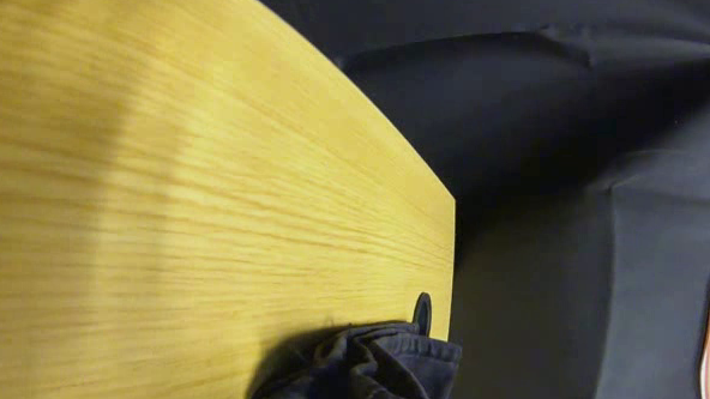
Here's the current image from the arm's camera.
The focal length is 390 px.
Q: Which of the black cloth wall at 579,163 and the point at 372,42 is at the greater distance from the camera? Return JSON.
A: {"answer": "point at 372,42"}
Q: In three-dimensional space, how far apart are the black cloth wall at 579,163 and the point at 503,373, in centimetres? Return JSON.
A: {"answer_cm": 27.1}
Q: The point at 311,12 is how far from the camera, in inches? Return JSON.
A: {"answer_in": 16.5}
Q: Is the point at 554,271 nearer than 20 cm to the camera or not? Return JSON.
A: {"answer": false}
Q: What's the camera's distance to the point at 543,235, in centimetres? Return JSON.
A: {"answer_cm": 37.0}
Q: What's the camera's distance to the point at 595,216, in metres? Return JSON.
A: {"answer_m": 0.347}
